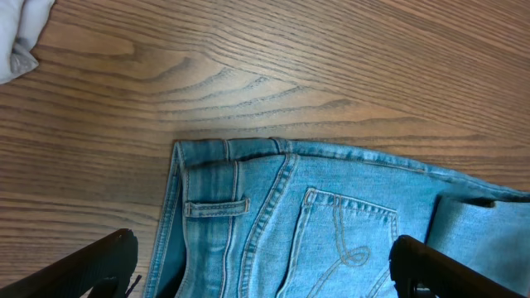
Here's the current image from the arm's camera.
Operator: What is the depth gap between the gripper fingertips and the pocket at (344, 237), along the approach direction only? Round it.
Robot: 13 cm
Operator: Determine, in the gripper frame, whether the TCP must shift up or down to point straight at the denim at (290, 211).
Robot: down
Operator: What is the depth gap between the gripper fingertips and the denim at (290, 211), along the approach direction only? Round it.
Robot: 11 cm
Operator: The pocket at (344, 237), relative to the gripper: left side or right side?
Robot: right
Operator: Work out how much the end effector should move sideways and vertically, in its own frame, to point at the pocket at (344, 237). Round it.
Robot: right: 8 cm and down: 12 cm
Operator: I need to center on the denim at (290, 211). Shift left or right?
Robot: right
